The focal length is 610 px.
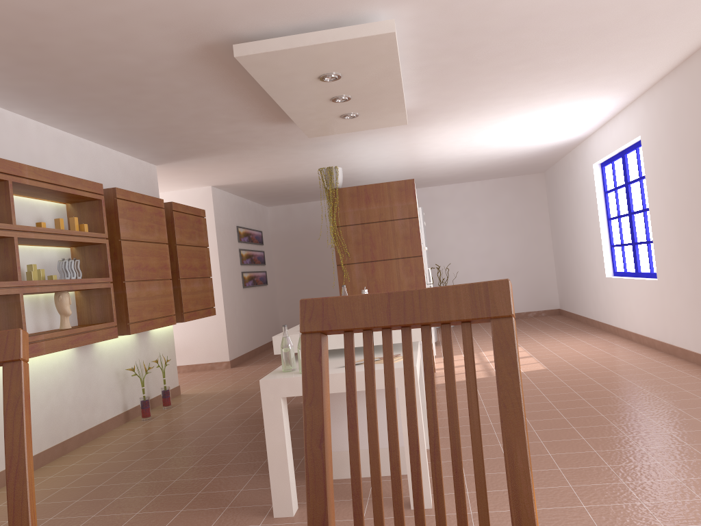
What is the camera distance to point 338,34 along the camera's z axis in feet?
10.8

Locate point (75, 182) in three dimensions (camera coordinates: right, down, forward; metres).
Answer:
(-1.97, -0.58, 4.35)

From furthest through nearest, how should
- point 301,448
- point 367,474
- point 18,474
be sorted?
point 301,448 > point 367,474 > point 18,474

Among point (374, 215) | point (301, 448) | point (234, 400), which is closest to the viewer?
point (301, 448)

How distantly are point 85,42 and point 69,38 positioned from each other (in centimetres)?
8

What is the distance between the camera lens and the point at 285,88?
4.00 m

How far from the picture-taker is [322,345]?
963 mm

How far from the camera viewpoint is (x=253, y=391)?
6.26m

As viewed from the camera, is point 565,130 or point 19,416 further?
point 565,130

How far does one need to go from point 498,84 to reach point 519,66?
0.43 metres

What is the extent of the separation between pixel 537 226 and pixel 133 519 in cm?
901

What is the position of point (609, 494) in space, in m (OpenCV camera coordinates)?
(1.15, 1.02, 2.69)

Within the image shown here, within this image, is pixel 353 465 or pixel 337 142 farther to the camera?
pixel 337 142

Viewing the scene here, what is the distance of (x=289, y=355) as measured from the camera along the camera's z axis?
9.87 ft

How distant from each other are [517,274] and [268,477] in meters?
8.09

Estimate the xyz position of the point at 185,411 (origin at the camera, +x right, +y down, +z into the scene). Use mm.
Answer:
(-1519, 1368, 5578)

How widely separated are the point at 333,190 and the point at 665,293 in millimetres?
3384

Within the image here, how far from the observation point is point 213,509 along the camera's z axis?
3.03 m

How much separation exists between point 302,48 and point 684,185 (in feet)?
11.7

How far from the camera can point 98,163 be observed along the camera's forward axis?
5.40m

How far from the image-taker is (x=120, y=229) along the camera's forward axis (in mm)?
4922

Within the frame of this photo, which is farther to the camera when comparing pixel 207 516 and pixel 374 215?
pixel 374 215

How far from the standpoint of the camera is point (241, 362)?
871 centimetres
